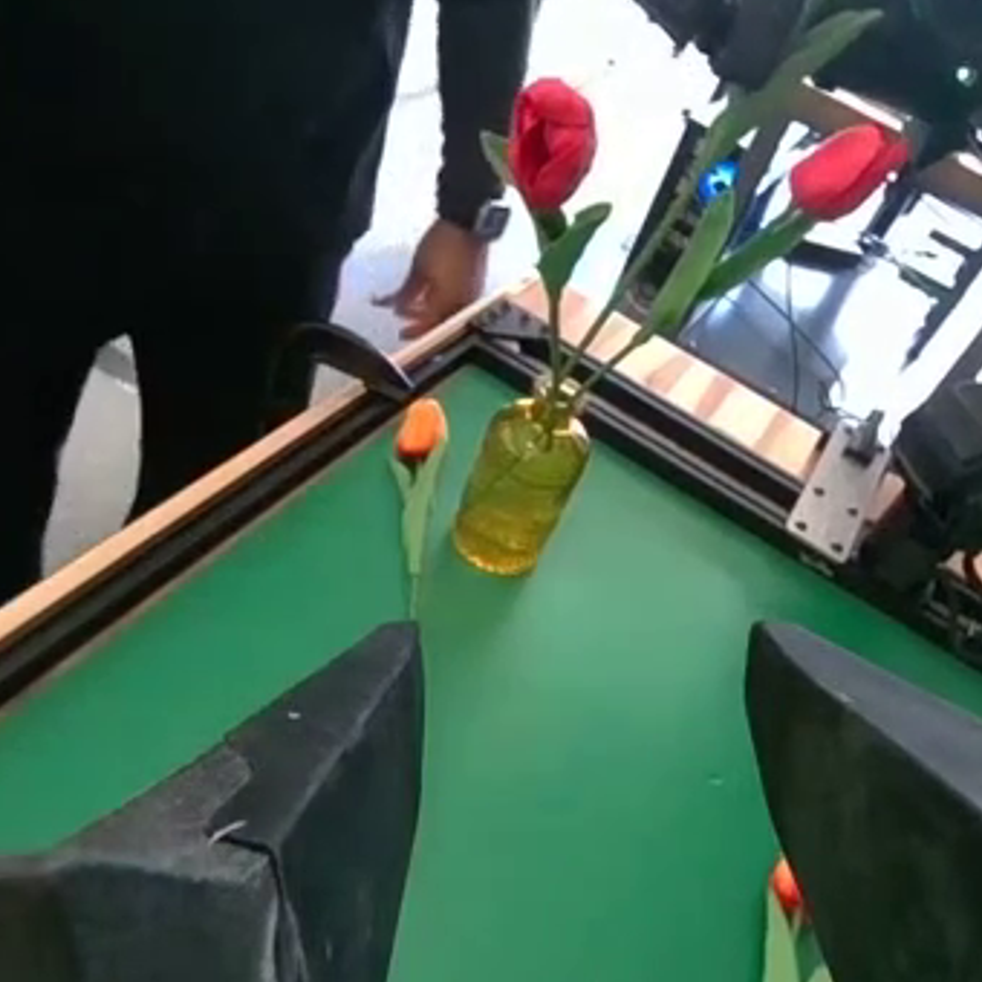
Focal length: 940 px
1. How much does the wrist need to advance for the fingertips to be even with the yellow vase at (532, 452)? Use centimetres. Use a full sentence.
The gripper's remaining advance to be level with the yellow vase at (532, 452) is 43.1 cm.
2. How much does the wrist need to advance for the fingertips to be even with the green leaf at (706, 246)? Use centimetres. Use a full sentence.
The gripper's remaining advance to be level with the green leaf at (706, 246) is 34.8 cm.
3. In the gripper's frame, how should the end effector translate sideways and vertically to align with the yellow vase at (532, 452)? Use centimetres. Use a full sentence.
The alignment correction needed for the yellow vase at (532, 452) in gripper coordinates is 0.7 cm to the right and 10.2 cm down.
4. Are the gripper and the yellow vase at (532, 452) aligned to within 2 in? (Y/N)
N
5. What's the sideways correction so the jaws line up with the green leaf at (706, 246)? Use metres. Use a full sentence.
Compared with the fingertips, the green leaf at (706, 246) sits off to the side by 0.083 m to the right.
